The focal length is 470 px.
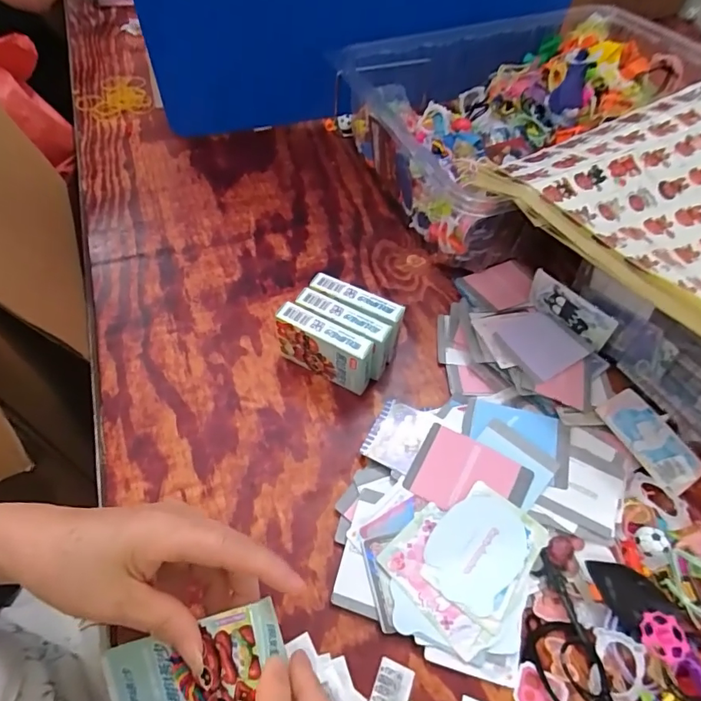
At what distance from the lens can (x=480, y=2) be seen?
0.583 meters

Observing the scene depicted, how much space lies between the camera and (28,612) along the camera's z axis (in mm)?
374

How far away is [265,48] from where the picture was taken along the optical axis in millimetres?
622

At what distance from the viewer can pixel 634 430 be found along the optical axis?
420mm

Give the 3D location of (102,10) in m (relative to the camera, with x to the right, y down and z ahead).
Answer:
(-0.506, -0.692, 0.919)

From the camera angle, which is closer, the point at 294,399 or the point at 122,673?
the point at 122,673

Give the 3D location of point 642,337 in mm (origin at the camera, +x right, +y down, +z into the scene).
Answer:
(255, -11, 427)

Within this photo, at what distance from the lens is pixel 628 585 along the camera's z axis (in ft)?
1.138

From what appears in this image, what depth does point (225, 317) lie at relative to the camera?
0.499 meters

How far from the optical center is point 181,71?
0.712 metres

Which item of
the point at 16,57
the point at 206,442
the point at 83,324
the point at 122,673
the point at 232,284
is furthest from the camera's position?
the point at 16,57

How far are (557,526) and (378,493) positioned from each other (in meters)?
0.138

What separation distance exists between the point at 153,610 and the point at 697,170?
556 millimetres

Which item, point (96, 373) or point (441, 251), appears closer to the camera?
point (96, 373)

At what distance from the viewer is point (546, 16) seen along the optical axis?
660 millimetres

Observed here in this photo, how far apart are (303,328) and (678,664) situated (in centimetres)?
35.8

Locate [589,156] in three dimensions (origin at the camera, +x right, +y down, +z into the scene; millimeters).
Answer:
(210, -172, 425)

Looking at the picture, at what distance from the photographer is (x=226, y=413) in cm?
43.3

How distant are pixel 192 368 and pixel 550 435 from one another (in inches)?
13.23

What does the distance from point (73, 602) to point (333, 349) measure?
0.830 ft

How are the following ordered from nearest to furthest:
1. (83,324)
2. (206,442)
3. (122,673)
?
(122,673) < (206,442) < (83,324)

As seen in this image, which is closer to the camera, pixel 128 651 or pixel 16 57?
pixel 128 651

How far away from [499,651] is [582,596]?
77 millimetres
